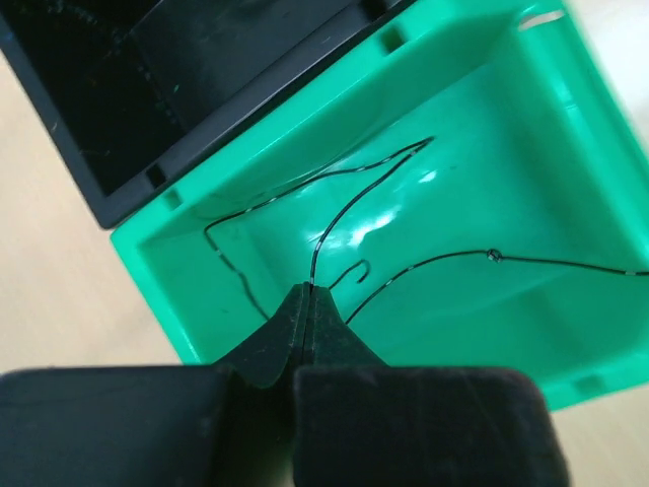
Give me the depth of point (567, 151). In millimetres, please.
138 millimetres
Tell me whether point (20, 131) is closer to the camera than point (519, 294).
no
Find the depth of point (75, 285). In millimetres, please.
266 millimetres
